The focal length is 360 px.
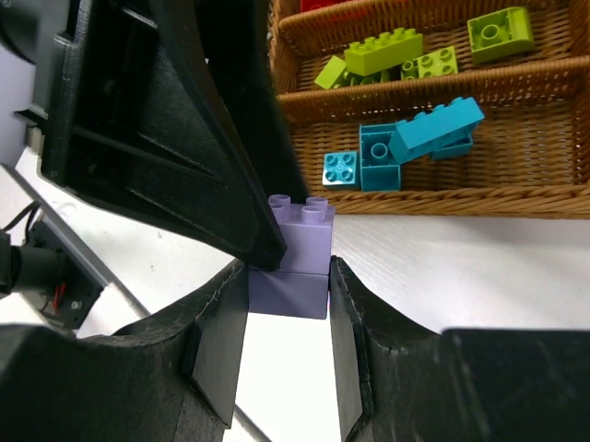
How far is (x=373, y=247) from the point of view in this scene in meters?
0.340

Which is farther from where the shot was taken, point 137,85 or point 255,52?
point 255,52

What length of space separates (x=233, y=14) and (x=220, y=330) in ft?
0.403

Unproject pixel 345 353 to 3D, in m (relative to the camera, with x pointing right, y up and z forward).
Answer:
(0.010, -0.031, 0.083)

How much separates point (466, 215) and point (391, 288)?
0.299ft

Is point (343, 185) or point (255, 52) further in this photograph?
point (343, 185)

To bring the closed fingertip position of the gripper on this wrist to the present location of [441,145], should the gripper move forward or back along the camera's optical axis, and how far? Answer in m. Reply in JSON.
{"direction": "forward", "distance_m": 0.141}

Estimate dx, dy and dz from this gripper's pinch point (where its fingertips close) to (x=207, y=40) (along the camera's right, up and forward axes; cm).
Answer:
(-3.4, 9.3, 0.1)

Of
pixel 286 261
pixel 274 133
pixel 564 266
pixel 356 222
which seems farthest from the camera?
pixel 356 222

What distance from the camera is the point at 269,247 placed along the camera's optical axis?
126 mm

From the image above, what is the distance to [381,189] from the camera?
303 mm

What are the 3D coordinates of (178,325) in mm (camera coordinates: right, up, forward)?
(-27, -23, 77)

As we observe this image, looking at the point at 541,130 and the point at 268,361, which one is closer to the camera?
the point at 541,130

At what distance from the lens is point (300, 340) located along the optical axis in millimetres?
355

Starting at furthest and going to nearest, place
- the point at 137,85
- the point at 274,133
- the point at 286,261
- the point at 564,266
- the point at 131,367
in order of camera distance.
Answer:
1. the point at 564,266
2. the point at 274,133
3. the point at 286,261
4. the point at 137,85
5. the point at 131,367

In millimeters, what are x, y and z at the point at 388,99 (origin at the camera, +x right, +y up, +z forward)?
(77, 106, 320)

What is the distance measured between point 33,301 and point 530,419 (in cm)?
68.2

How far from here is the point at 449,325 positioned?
0.301m

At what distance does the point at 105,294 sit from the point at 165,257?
109mm

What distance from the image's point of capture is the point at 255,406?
1.188 feet

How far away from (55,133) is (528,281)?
1.035ft

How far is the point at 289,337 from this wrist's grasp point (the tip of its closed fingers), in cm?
23.4

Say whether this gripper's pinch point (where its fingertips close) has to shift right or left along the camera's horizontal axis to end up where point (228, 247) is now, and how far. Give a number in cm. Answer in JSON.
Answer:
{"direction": "left", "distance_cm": 2.0}

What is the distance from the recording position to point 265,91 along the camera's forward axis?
0.518 feet

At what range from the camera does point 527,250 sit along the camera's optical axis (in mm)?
286

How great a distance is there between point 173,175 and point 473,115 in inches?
9.12

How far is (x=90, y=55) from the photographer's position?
0.322 feet
